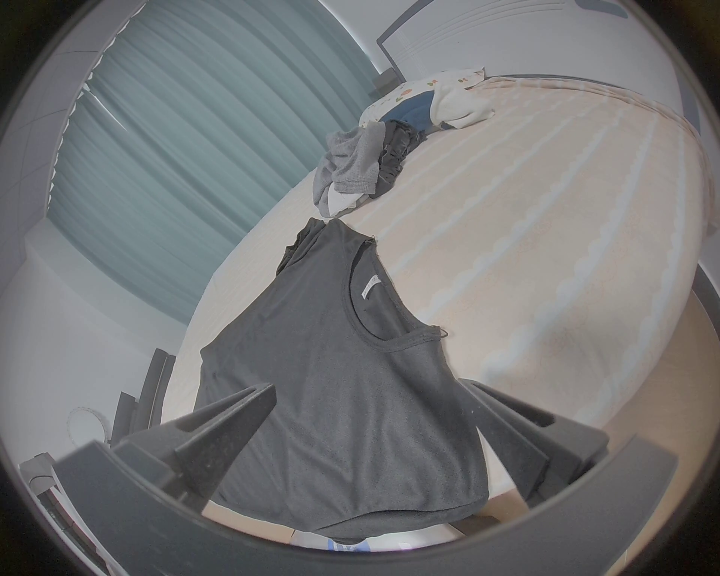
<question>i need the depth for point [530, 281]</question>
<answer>Its depth is about 5.2 in.</answer>
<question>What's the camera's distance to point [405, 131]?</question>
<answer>The depth is 15.6 in.</answer>
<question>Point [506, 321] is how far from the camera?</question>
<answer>Close to 5.2 in.</answer>
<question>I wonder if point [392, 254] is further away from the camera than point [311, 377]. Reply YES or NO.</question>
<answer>YES.</answer>
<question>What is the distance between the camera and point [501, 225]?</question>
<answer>6.9 in from the camera.</answer>
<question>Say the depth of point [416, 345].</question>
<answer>Close to 6.2 in.</answer>
